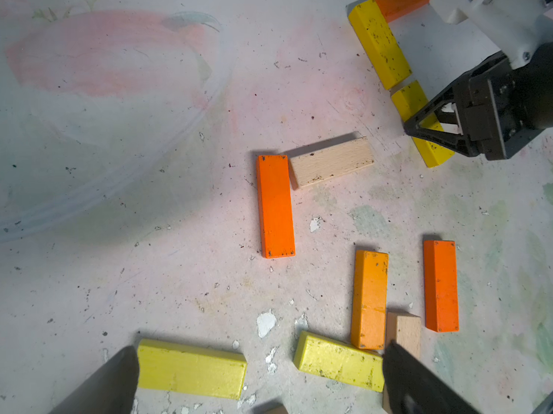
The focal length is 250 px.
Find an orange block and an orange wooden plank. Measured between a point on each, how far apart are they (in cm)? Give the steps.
Orange block: pixel (272, 165), depth ≈ 22.9 cm
Orange wooden plank: pixel (370, 262), depth ≈ 24.4 cm
Offset across the image ≈ 13.0 cm
Depth offset = 24.4 - 22.9 = 1.5 cm
Distance = sqrt(offset across the image^2 + depth offset^2) = sqrt(13.0^2 + 1.5^2) = 13.1 cm
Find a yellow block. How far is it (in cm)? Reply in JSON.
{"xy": [190, 370], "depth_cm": 20.1}
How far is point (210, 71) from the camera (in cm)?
23.8
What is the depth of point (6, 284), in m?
0.190
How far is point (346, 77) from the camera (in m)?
0.271
